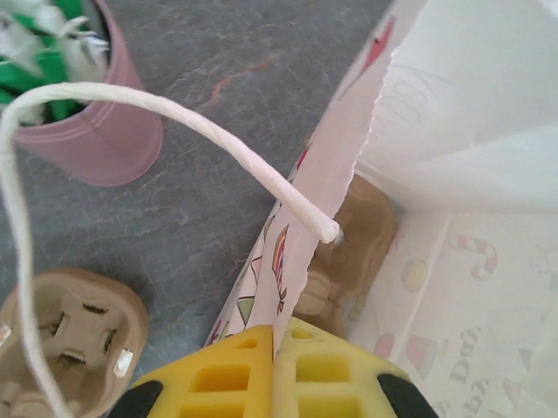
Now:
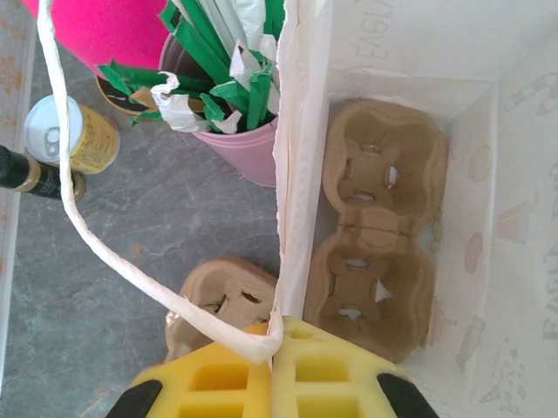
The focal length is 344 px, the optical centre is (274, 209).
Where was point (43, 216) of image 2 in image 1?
out of view
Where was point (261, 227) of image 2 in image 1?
[101, 231]
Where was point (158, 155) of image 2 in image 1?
out of view
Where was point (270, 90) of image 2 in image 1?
[71, 74]
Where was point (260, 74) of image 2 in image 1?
[48, 53]
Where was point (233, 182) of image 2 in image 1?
[60, 184]
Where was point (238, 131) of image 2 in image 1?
[45, 122]
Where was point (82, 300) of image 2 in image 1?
out of view
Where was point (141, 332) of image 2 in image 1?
out of view
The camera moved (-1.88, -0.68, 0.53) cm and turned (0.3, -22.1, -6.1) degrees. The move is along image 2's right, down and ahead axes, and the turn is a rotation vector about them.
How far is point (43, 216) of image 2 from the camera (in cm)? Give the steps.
Same point in image 1: out of view, so can't triangulate
Depth ~ 42.5 cm
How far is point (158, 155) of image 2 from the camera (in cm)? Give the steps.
Same point in image 1: out of view, so can't triangulate
Depth ~ 40.2 cm
